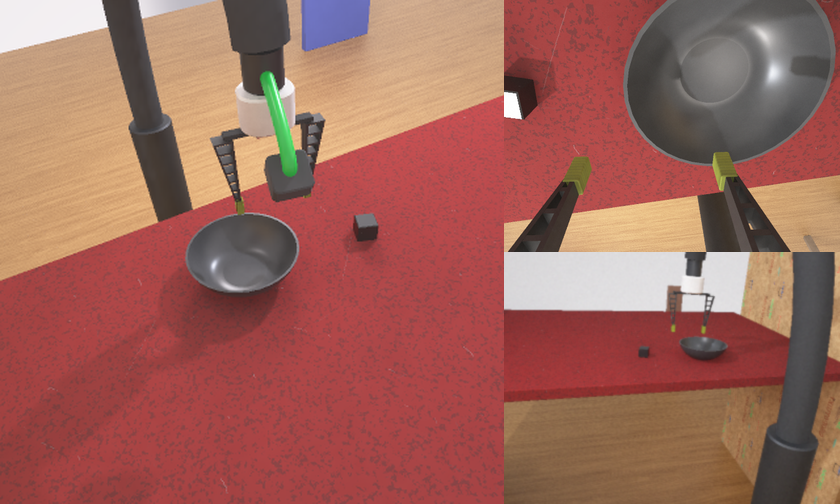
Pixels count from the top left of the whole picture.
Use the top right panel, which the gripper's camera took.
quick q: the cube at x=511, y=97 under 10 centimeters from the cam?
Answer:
No
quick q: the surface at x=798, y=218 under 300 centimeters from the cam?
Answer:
Yes
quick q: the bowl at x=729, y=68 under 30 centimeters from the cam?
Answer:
Yes
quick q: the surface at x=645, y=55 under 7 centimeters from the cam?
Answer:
No
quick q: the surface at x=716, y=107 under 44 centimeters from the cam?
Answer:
Yes
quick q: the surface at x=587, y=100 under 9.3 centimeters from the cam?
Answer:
No
